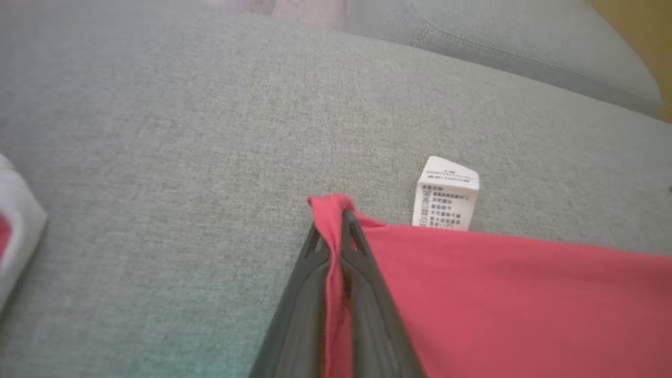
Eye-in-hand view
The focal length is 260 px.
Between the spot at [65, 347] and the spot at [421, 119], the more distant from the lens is the spot at [421, 119].
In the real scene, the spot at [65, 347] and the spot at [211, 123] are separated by 0.104 m, point to point.
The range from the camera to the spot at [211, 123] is 0.130 m.
